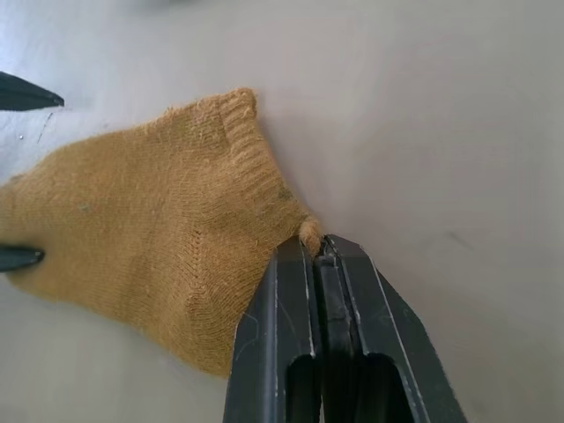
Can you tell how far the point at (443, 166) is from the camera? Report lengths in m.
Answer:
Its depth is about 0.100 meters.
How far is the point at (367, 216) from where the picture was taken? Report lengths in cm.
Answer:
The depth is 10.4 centimeters.
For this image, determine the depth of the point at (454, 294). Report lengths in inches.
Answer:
Somewhere near 3.5 inches.
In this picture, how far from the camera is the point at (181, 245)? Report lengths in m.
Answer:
The depth is 0.111 meters.
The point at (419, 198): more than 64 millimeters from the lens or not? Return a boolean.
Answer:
true
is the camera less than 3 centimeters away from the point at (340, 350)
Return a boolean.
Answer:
false
